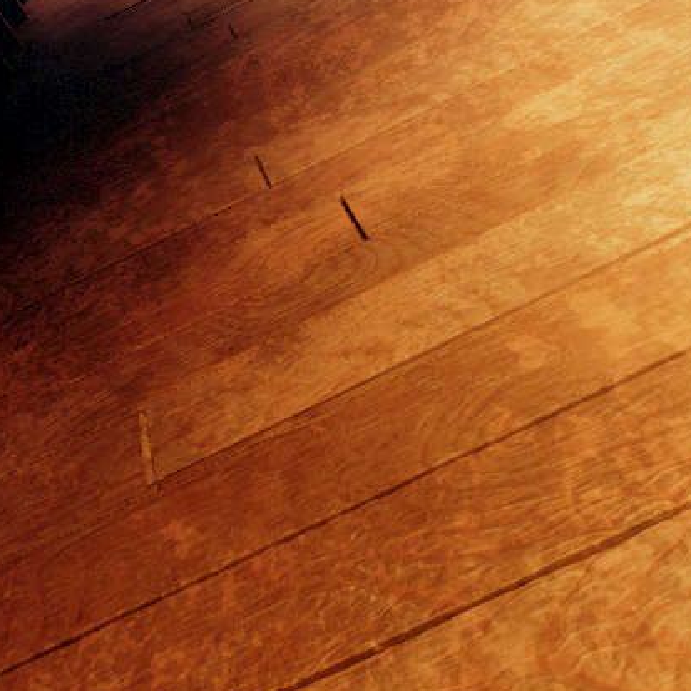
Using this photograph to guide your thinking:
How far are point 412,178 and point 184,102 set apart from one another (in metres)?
1.46

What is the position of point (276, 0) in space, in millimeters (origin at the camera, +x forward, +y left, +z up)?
(2979, 407, 2019)

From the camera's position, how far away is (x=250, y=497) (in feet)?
3.94

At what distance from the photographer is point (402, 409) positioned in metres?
1.23

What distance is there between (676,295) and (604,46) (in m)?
1.10

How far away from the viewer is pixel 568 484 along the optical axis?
1045mm

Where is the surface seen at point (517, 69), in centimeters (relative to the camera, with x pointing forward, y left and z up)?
(188, -60, 98)

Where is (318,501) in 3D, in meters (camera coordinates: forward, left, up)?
(1.15, 0.06, -0.33)

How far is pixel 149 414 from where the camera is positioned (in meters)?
1.41

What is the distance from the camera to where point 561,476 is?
1056 mm

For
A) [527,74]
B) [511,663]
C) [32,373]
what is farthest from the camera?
[527,74]

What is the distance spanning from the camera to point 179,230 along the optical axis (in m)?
1.89

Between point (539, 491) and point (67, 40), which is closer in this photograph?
point (539, 491)

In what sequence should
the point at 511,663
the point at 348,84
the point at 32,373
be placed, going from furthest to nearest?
1. the point at 348,84
2. the point at 32,373
3. the point at 511,663

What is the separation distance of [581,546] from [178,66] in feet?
9.76

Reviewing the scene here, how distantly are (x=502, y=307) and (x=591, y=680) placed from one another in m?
0.73

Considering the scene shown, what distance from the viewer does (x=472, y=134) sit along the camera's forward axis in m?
1.73

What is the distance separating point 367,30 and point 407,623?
7.90ft

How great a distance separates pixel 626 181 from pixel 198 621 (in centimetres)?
144

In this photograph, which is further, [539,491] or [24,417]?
[24,417]

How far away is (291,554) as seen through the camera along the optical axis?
1.10 meters

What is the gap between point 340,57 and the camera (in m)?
2.32

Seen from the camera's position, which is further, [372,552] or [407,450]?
[407,450]
